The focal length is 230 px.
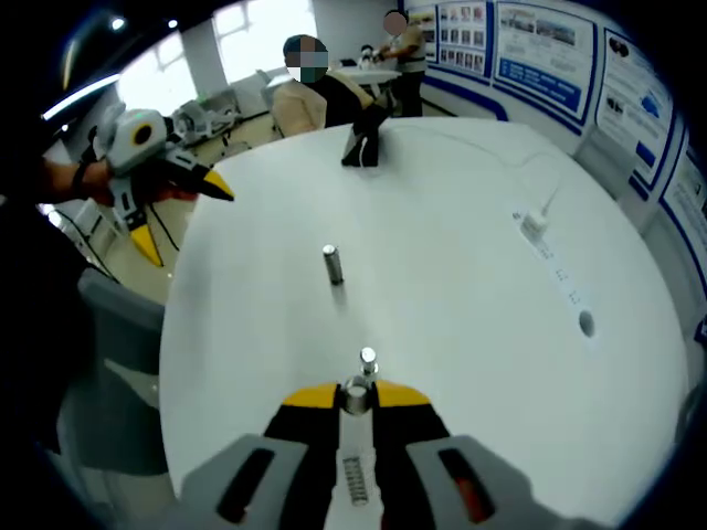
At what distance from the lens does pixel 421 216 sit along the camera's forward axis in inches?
12.76

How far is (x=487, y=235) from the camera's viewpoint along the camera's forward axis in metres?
0.30

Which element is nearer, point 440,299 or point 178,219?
point 440,299

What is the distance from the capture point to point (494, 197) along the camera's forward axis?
345 mm

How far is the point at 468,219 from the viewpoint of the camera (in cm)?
31.7

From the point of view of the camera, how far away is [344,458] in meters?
0.16

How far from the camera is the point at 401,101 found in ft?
5.86

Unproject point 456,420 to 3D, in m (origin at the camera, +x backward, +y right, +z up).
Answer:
(-0.174, 0.095, -0.139)

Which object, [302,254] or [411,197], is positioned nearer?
[302,254]

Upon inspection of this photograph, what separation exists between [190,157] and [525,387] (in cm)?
46.4

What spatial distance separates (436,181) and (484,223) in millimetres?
121

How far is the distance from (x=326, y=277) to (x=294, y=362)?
107 mm

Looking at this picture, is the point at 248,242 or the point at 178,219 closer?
the point at 248,242

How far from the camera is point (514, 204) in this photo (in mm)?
334

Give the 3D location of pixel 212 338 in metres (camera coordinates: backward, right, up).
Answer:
(-0.239, -0.179, -0.080)

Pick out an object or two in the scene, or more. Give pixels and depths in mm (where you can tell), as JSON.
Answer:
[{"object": "pin", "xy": [355, 393], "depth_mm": 107}, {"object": "small spring", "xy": [354, 476]}]

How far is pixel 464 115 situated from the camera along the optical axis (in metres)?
2.25

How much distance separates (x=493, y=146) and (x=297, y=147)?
0.51 meters
